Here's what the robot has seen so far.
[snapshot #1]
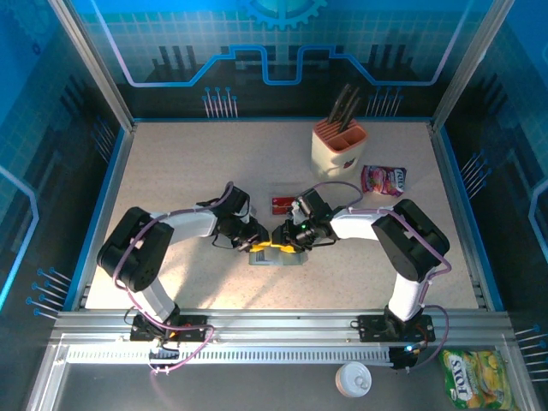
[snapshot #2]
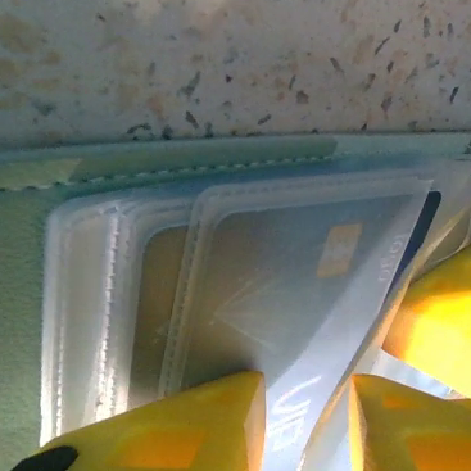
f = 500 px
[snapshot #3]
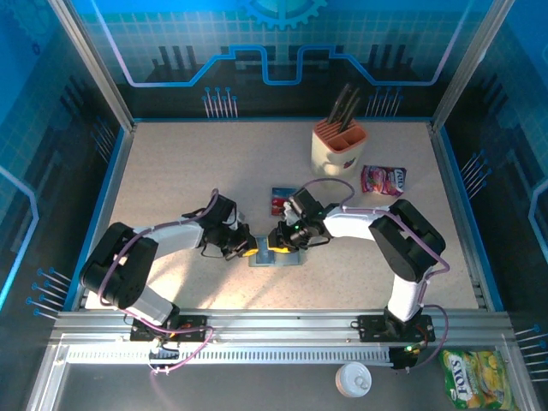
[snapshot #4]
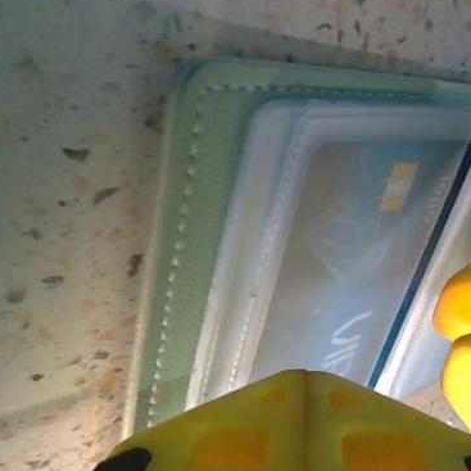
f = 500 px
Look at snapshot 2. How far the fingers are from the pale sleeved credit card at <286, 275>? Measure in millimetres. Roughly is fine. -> 24 mm.
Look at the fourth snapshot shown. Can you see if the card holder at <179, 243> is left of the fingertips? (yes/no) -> Yes.
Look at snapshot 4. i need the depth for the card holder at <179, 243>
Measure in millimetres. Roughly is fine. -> 76 mm.
